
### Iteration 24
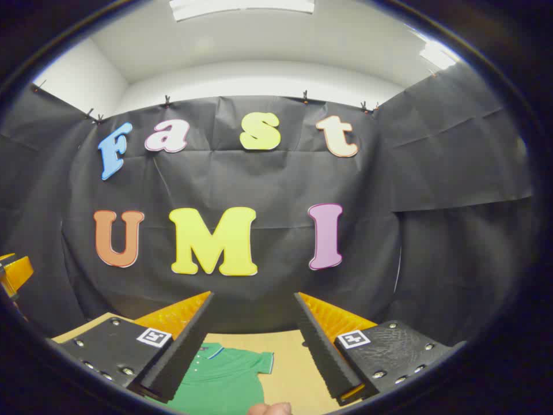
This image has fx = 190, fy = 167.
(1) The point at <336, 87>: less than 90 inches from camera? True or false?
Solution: True.
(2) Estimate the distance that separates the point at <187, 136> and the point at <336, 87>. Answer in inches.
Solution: 49.0 inches.
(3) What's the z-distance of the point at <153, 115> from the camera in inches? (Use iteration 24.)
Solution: 30.9 inches.
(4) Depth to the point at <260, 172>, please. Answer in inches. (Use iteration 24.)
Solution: 32.3 inches.

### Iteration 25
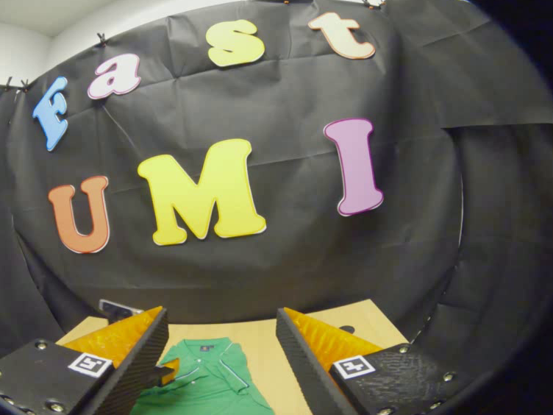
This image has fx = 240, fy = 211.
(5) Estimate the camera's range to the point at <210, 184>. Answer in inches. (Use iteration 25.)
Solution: 25.7 inches.
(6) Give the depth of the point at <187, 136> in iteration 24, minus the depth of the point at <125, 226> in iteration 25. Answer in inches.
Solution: 5.5 inches.
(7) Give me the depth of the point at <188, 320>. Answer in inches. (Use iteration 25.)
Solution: 27.4 inches.
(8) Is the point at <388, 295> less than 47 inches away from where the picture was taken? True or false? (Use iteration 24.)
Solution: True.
